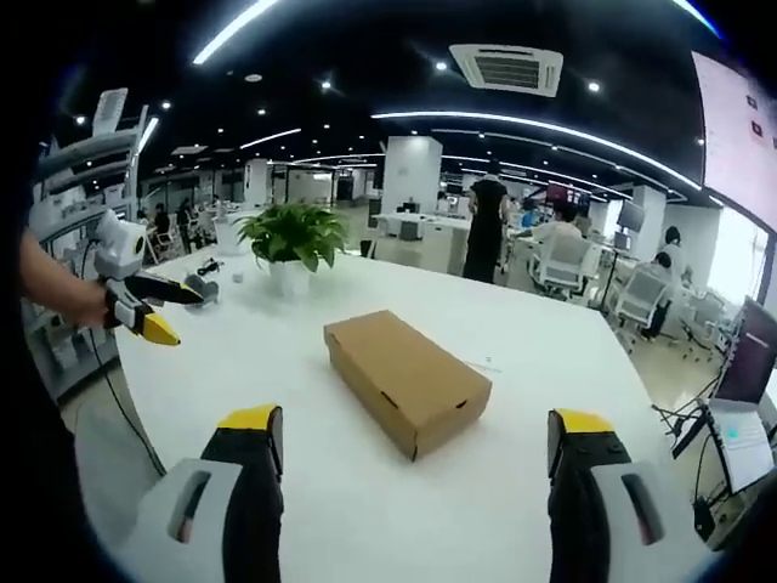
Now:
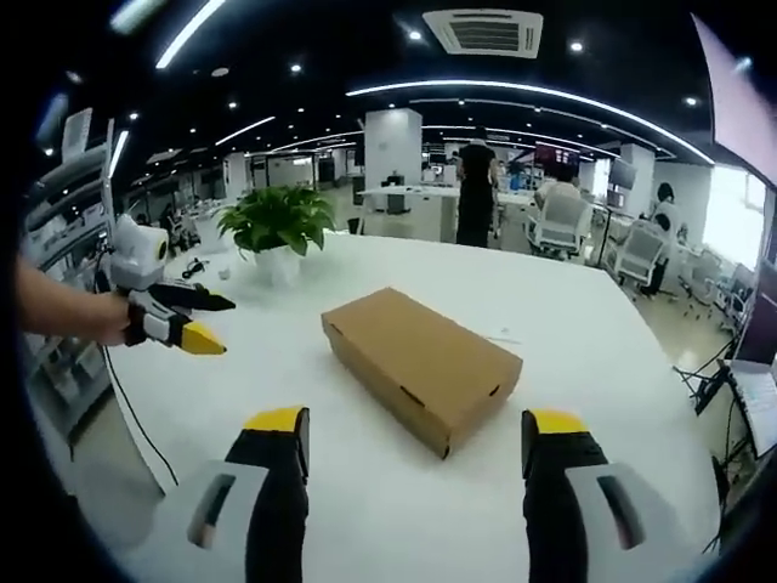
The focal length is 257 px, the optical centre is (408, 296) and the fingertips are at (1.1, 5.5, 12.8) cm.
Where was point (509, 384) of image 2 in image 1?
[479, 403]
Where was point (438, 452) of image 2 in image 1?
[409, 454]
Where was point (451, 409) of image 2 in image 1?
[420, 413]
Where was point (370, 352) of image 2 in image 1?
[361, 362]
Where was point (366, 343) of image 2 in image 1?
[358, 354]
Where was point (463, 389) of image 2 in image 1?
[433, 398]
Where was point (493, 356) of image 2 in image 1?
[465, 376]
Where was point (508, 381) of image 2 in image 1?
[477, 400]
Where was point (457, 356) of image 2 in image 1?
[433, 372]
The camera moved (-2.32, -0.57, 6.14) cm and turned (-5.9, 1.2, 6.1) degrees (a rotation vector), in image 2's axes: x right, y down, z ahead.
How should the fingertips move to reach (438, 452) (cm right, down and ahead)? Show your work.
Same point in image 1: (409, 454)
Lens distortion: large, but it mostly cancels out here
With the camera's turn undone = (409, 454) rotated by (5.9, -1.2, -6.1) degrees = (418, 419)
Parallax in y = 419 - 452 = -33 px
Pixels from centre = 419 - 296 = 123 px
Depth = (focal length * move down - pixels from centre * move ahead) / parallax = (257 * (-0.57) - 123 * 6.14) / (-33) = (-146.49 - 755.22) / (-33) = -901.71 / (-33) = 27.3 cm
Right of the camera ~ 3.8 cm
Down from the camera ~ 19.2 cm
From the fingertips = (right, down, depth) - fingertips = (3.8, 19.2, 27.3) - (1.1, 5.5, 12.8) = (2.7, 13.7, 14.5) cm
Between the fingers? no
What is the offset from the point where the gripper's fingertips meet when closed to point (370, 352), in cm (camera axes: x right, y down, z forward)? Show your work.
Same point in image 1: (361, 362)
Lens distortion: too large to triangulate
Estimated depth ~ 33.8 cm
Right of the camera ~ -5.0 cm
Down from the camera ~ 7.6 cm
From the fingertips = (right, down, depth) - fingertips = (-5.0, 7.6, 33.8) - (1.1, 5.5, 12.8) = (-6.1, 2.1, 21.0) cm
Between the fingers? no
